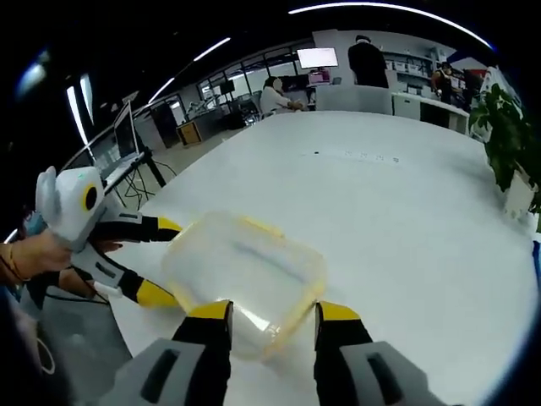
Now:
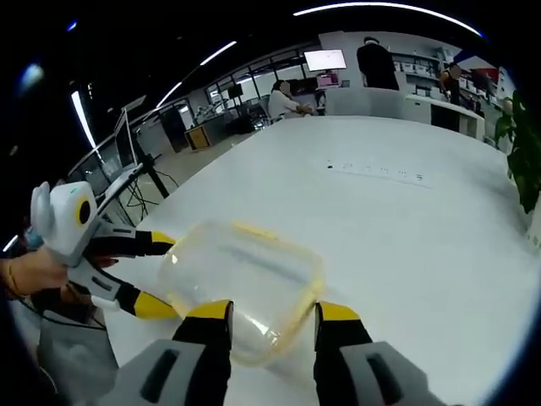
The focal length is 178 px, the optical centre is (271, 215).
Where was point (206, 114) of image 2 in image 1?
[198, 110]
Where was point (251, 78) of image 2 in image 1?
[243, 74]
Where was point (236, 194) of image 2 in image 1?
[235, 178]
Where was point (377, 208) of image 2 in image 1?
[359, 186]
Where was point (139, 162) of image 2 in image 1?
[141, 151]
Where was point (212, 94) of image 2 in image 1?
[204, 90]
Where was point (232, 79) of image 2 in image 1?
[224, 75]
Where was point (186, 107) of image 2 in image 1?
[177, 103]
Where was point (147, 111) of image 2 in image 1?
[139, 106]
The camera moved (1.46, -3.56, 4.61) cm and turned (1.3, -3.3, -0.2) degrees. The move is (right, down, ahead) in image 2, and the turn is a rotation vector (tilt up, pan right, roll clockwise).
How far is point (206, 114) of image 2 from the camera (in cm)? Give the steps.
Match in image 1: (198, 110)
Lens distortion: too large to triangulate
Depth by eye ≈ 389.4 cm
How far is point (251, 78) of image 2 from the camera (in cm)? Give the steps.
Match in image 1: (243, 74)
Lens distortion: too large to triangulate
Depth by eye ≈ 376.5 cm
